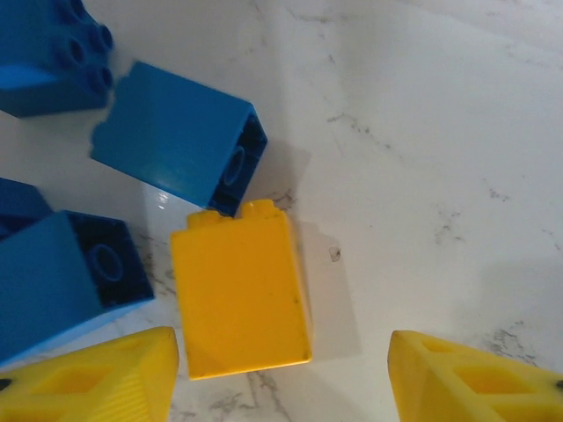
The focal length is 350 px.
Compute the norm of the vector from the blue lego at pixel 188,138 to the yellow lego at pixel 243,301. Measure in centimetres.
around 4.6 centimetres
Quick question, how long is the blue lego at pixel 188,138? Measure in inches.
around 1.9 inches
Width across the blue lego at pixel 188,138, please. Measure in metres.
around 0.031 metres
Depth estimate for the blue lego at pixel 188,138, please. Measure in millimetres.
around 94 millimetres
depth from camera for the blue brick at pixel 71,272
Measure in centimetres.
around 9.3 centimetres
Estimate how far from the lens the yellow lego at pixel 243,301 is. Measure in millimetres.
around 88 millimetres
